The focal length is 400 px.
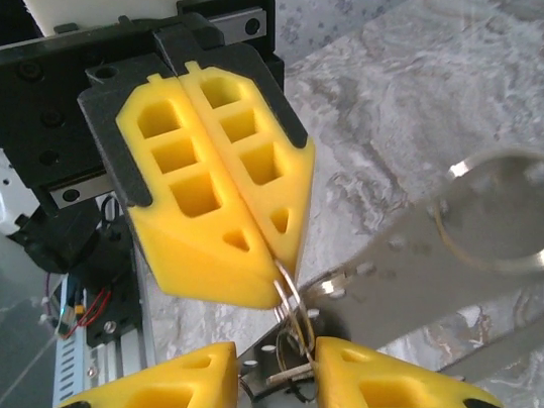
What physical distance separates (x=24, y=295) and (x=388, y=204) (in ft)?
1.72

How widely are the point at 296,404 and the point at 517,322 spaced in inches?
11.13

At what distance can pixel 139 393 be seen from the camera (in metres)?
0.07

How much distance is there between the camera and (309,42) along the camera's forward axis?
2.476ft

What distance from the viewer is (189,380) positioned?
71 mm

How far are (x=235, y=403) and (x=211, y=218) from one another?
43 millimetres

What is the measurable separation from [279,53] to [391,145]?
359 mm

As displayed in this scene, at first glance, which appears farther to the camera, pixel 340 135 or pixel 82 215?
pixel 340 135

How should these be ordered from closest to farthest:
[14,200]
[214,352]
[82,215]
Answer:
[214,352] < [14,200] < [82,215]

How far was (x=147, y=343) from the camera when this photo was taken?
43.4 centimetres

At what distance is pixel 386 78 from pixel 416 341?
395 millimetres

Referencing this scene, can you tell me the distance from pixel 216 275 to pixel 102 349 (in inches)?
16.99

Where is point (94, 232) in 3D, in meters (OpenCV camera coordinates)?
(-0.211, 0.034, 0.465)

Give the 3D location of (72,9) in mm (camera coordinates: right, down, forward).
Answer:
(-55, -54, 109)

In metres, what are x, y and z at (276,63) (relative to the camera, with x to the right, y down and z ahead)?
(0.002, -0.055, 0.155)

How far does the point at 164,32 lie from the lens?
114mm

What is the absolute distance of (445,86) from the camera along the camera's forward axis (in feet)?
1.72

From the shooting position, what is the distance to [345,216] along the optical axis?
0.45 metres

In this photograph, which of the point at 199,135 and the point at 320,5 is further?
the point at 320,5

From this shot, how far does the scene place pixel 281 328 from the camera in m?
0.10

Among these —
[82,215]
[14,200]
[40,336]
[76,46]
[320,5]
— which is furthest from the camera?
[320,5]

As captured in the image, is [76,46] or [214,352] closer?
[214,352]

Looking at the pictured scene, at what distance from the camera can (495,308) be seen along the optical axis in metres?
0.33
